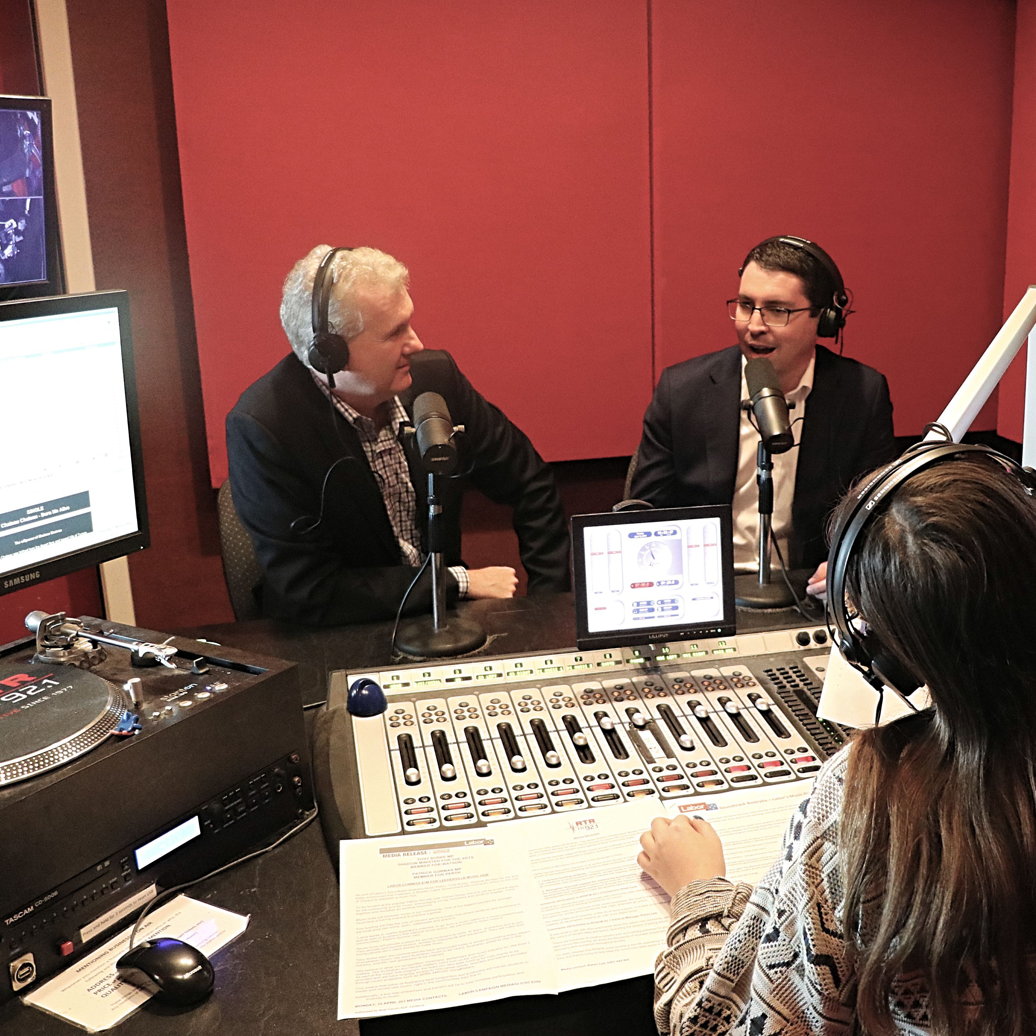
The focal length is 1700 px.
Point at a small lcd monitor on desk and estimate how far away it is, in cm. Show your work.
Pixel: (653, 576)
Edge pixels: (574, 590), (734, 562)
Size in the image = √((734 - 574)² + (590 - 562)²) = 162 px
Real size ≈ 22.3 cm
Distance = focal length · real size / size in the image = 1700 · 22.3 / 162 = 234.0 cm
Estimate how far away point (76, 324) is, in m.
2.03
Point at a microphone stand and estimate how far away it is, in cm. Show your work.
Pixel: (438, 623)
Edge pixels: (431, 471), (440, 657)
Size in the image = √((440 - 431)² + (657 - 471)²) = 186 px
Real size ≈ 27.2 cm
Distance = focal length · real size / size in the image = 1700 · 27.2 / 186 = 248.6 cm
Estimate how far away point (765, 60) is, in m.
3.76
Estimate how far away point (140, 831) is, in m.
1.88
